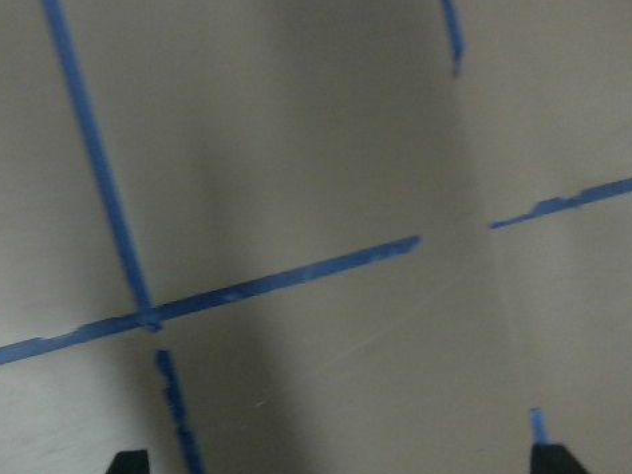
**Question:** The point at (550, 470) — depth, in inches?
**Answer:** ~5in

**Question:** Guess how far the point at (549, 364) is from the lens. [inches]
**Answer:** ~17in

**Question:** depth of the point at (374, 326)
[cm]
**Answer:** ~42cm

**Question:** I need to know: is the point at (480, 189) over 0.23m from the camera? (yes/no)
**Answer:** yes

